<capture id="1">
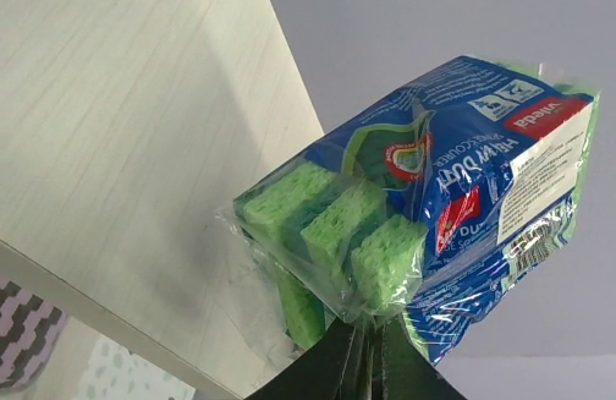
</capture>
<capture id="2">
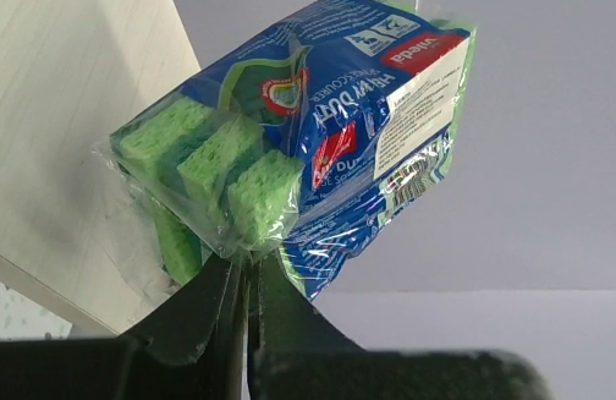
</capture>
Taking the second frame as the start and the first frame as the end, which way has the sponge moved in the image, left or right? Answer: right
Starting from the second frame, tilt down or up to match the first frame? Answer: up
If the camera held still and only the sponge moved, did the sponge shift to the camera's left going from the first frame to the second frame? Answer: yes
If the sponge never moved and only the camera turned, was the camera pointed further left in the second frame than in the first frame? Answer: no
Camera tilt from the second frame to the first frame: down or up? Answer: up
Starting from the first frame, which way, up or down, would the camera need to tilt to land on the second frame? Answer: down
